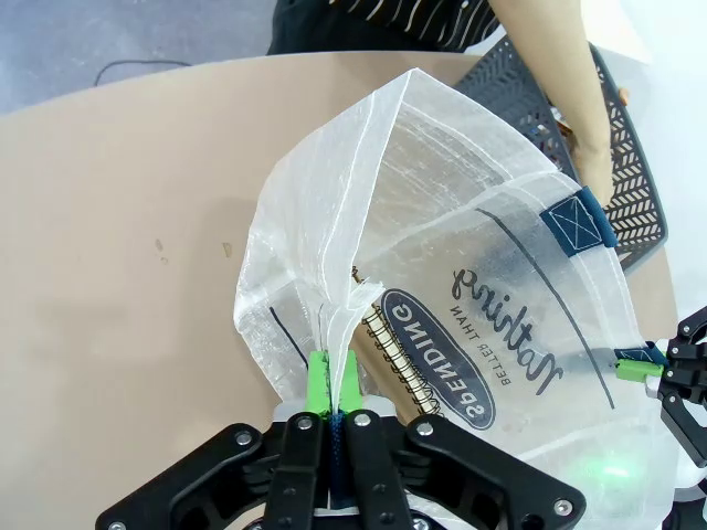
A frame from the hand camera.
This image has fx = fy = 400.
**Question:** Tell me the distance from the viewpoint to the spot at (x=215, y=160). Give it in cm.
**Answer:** It's 34.0 centimetres away.

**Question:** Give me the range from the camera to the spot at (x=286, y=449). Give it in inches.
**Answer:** The depth is 3.8 inches.

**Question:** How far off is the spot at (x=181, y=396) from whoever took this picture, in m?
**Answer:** The camera is 0.303 metres from the spot at (x=181, y=396).

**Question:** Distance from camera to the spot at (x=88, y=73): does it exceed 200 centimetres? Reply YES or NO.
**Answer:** NO

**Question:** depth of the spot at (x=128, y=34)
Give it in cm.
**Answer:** I'd estimate 113.7 centimetres.

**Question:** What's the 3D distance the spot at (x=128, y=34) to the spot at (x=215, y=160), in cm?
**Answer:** Best guess: 139.2 centimetres.

